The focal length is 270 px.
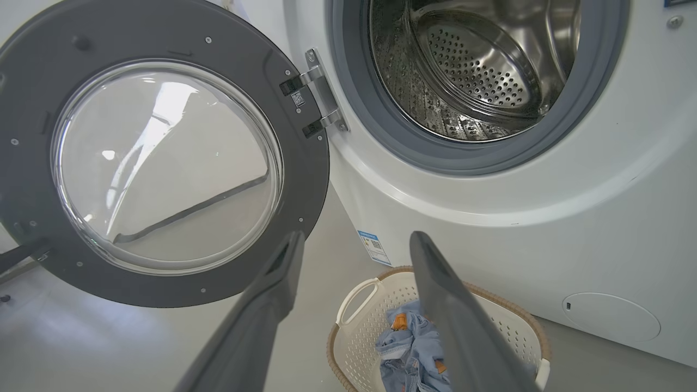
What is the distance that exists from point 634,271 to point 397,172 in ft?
0.98

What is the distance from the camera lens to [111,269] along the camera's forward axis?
34.9 cm

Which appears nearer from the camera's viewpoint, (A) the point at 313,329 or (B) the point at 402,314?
(B) the point at 402,314

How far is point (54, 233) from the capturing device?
31.3 cm

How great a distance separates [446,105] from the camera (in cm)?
55.9

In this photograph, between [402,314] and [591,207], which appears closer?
[591,207]

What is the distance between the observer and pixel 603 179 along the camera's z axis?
0.25 m

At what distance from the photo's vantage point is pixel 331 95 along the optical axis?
16.30 inches

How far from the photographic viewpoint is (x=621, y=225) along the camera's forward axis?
248 millimetres

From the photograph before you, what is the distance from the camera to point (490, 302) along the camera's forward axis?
364 mm

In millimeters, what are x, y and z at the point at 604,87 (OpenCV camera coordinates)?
(215, -90, 211)

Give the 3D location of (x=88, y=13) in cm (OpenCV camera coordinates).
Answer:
(-27.9, -19.8, 27.1)

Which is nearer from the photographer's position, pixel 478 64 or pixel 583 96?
pixel 583 96

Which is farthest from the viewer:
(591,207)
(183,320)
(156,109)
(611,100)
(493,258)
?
(183,320)

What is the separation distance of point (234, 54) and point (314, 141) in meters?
0.16

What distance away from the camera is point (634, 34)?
17.8 centimetres

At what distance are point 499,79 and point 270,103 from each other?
0.46 m

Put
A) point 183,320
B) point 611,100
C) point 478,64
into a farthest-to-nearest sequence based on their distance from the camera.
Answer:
1. point 183,320
2. point 478,64
3. point 611,100

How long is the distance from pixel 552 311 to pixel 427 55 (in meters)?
0.51

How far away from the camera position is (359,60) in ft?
1.24

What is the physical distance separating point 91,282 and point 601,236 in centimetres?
61.2

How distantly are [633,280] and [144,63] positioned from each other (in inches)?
23.66

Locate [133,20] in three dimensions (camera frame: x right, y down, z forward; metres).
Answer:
(-0.239, -0.197, 0.286)
